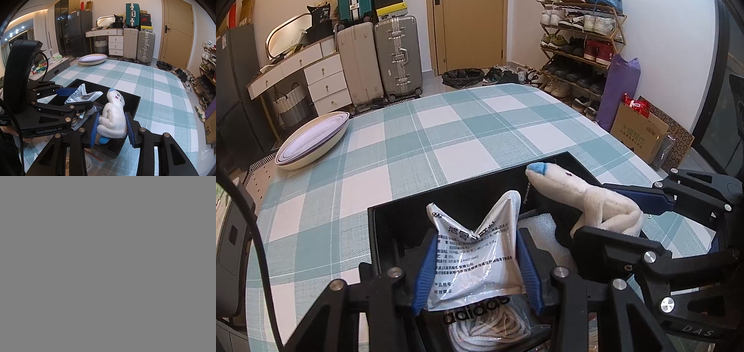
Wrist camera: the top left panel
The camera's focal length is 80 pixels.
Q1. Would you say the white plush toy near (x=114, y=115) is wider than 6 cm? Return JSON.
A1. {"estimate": false}

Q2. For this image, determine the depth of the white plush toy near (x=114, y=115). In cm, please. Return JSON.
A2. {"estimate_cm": 10.2}

